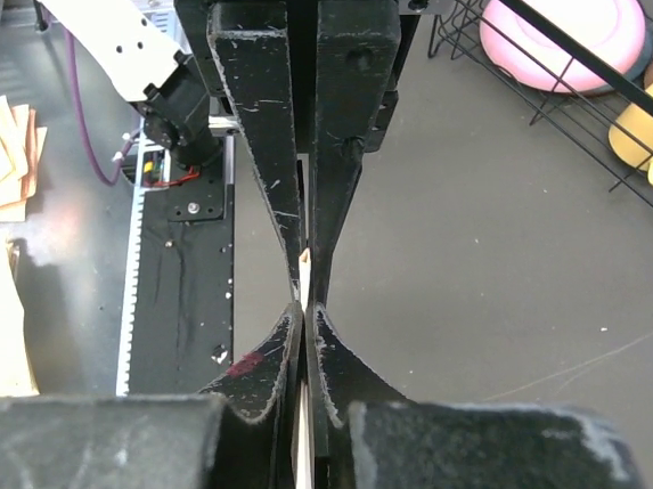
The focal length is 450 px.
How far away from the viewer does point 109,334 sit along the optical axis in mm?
501

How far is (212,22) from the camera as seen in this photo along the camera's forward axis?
0.118 m

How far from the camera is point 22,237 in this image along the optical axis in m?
0.550

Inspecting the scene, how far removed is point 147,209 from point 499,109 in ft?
1.523

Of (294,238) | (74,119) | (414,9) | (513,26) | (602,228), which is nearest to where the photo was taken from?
(414,9)

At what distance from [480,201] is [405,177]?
94 millimetres

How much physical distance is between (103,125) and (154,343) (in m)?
0.315

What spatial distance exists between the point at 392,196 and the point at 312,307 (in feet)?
1.391

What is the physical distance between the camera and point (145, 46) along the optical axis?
1.355 ft

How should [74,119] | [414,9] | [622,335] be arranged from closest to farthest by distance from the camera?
[414,9] → [622,335] → [74,119]

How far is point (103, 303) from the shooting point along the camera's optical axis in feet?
1.686

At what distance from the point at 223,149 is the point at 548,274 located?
0.417m

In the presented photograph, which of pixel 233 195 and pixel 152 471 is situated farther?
pixel 233 195

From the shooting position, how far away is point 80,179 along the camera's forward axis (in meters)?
0.574

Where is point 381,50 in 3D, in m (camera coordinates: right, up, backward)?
(0.015, 0.052, -0.121)

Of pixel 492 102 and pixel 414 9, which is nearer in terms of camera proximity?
pixel 414 9

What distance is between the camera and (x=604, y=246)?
0.509 m

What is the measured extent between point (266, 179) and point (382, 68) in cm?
5.3

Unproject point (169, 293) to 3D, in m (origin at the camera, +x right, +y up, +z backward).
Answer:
(-0.182, -0.057, -0.513)

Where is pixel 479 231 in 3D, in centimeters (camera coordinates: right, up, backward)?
(17.8, 1.5, -52.3)

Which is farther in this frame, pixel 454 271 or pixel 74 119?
pixel 74 119

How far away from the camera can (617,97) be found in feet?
1.871

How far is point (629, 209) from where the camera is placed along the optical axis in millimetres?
522
